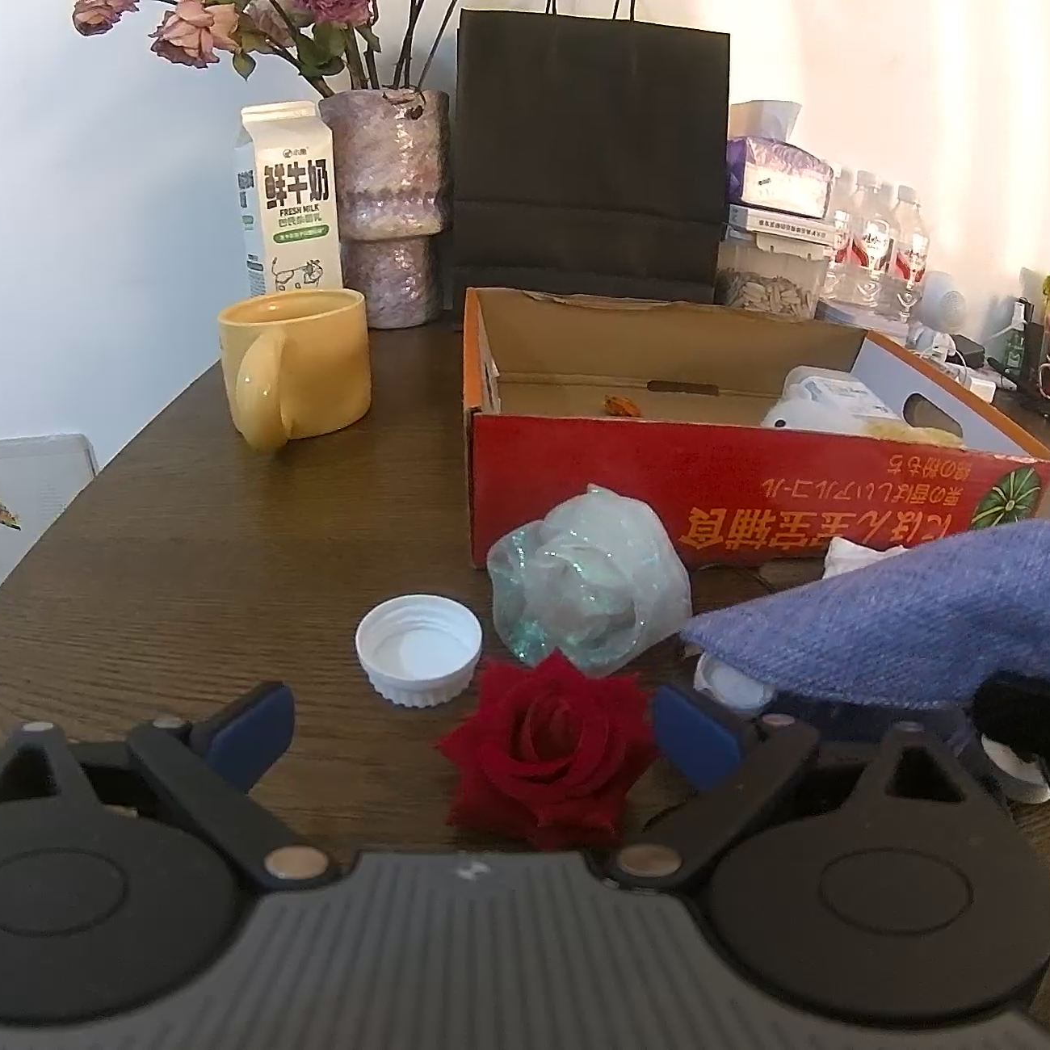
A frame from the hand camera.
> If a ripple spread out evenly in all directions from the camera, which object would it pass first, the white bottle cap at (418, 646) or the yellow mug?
The white bottle cap
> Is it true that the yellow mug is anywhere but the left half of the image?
No
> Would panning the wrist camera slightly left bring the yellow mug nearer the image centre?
Yes
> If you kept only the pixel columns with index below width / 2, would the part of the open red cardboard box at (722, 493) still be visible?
No
